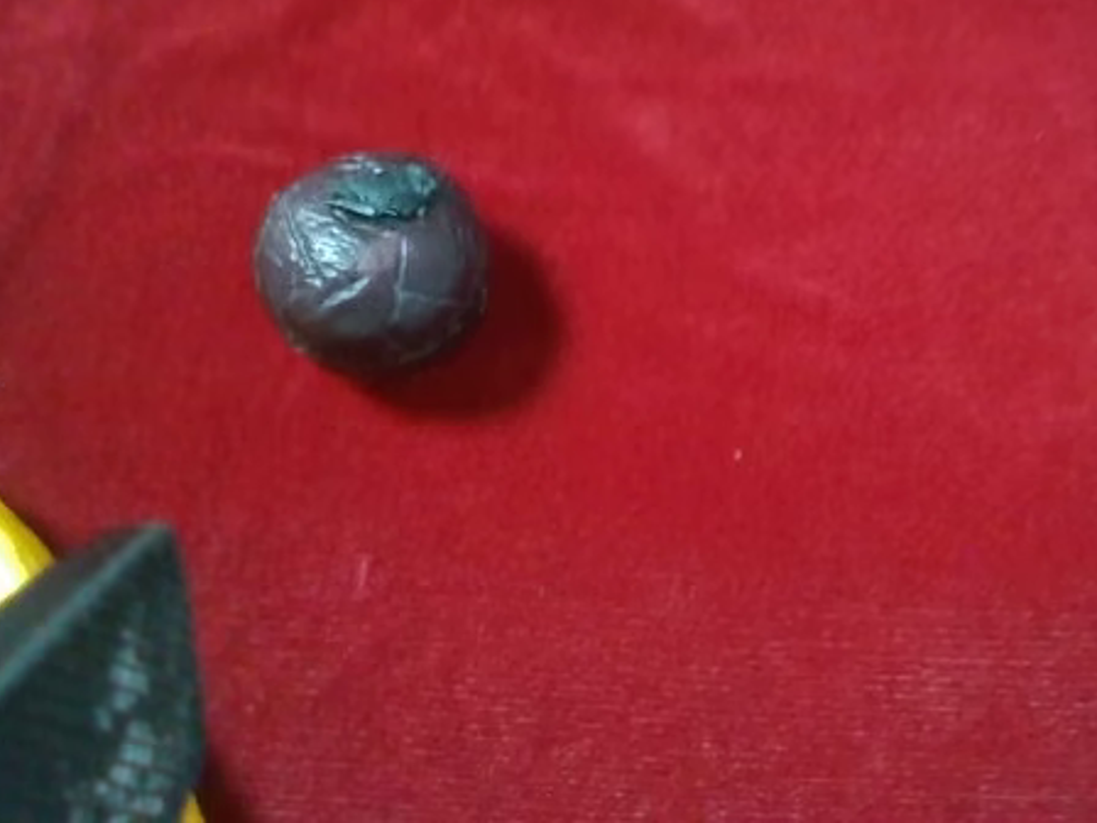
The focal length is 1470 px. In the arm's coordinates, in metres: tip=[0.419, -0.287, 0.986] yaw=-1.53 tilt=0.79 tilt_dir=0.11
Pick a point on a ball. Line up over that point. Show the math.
Ball: pixel (368, 265)
Where the gripper would land: (797, 786)
Gap right in the image ≈ -0.100 m
Gap up in the image ≈ 0.117 m
Image right, in the arm's axes = (cos(yaw), sin(yaw)) = (cos(-1.53), sin(-1.53)) = (0.041, -0.999)
Image up, in the arm's axes = (-sin(yaw), cos(yaw)) = (0.999, 0.041)
Move = gap right × image right + gap up × image up = -0.100 × (0.041, -0.999) + 0.117 × (0.999, 0.041) = (0.113, 0.105) m
Target = tip + move = (0.419, -0.287) + (0.113, 0.105) = (0.532, -0.182) m
Length of the move = √(0.113² + 0.105²) = 0.154 m
Lined up already (within 0.02 m)? 0.154 ≥ 0.02, so no
